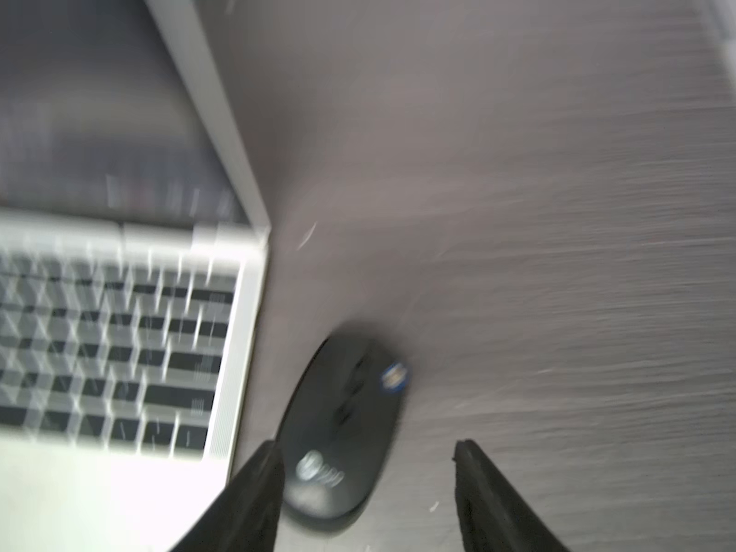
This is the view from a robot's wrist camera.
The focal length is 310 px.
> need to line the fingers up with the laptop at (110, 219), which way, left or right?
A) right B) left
B
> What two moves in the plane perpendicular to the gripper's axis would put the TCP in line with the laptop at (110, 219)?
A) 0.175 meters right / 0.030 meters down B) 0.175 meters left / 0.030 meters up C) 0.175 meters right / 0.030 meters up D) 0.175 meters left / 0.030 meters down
B
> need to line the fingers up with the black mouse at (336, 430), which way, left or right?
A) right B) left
B
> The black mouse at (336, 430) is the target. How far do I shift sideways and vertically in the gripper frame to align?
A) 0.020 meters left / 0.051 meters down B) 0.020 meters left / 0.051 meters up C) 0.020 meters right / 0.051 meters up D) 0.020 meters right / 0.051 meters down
A
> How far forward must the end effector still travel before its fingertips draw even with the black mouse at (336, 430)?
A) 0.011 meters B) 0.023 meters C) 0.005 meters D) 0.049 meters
D
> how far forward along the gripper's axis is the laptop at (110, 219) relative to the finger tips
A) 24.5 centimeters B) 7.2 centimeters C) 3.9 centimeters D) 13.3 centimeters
D
